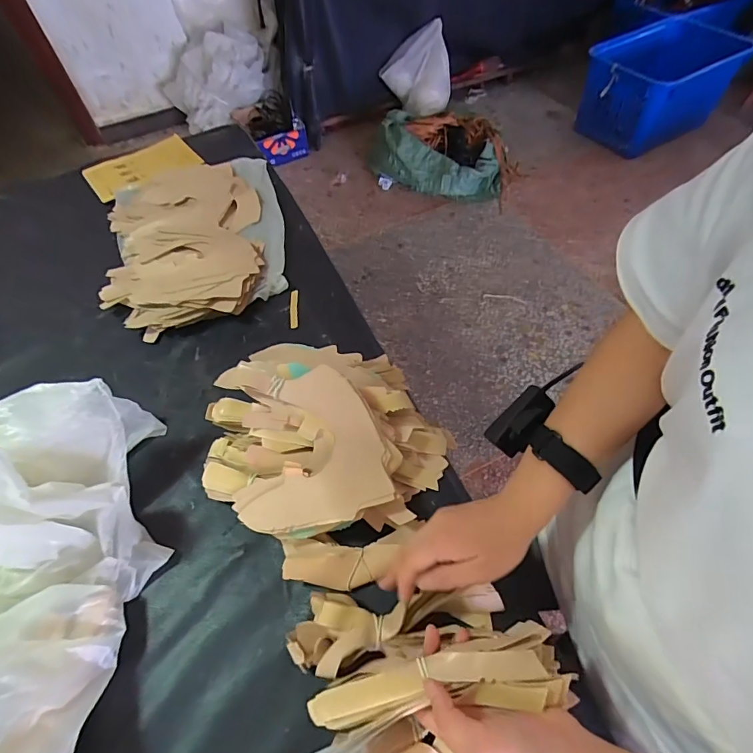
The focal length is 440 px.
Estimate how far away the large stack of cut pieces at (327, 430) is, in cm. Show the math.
Edge pixels: (212, 442), (452, 441)
Real span ~ 27.6 cm
Span in pixels = sqrt((452 - 212)**2 + (442 - 441)**2) = 240 px
Distance from the camera = focal length * real span / span in pixels = 440 * 27.6 / 240 = 50.6 cm
